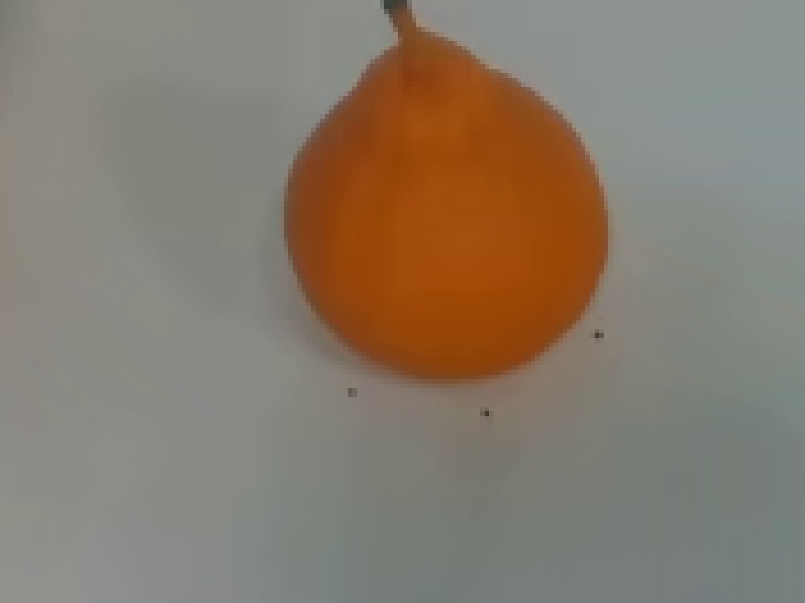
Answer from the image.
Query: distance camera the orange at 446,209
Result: 17.3 in
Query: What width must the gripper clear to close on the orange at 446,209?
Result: 3.8 in
